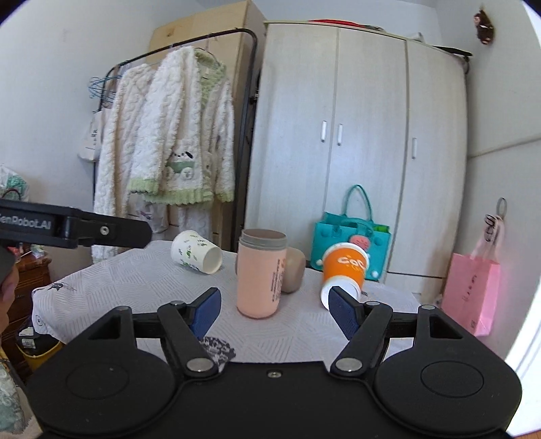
### I'd like to know the width of the pink cup located at column 262, row 249. Measure in cm.
roughly 5.9 centimetres

### How much is the width of the white paper cup located at column 192, row 250 (cm)?
roughly 5.7 centimetres

### Give me the longest visible dimension of the white paper cup located at column 192, row 250. Measure in cm.
roughly 9.9 centimetres

### Work out how far the teal bag is from the camera's viewpoint. Measure in cm.
roughly 90.2 centimetres

### Actual length of the pink cup located at column 262, row 249, please. Measure in cm.
roughly 12.0 centimetres

